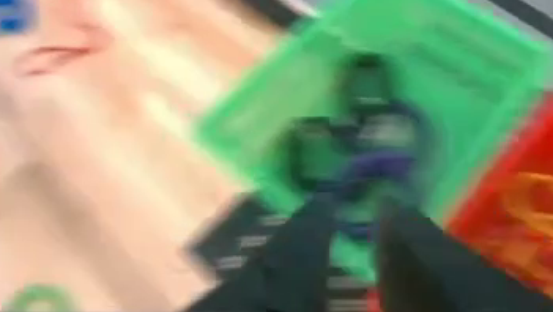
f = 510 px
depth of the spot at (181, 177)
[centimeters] About 44.6 cm.
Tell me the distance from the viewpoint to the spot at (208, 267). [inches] About 10.6 in.
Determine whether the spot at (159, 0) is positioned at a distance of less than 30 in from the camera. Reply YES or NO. YES.
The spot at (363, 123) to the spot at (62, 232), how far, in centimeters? About 28.1 cm.
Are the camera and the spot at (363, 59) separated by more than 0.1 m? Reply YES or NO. YES.
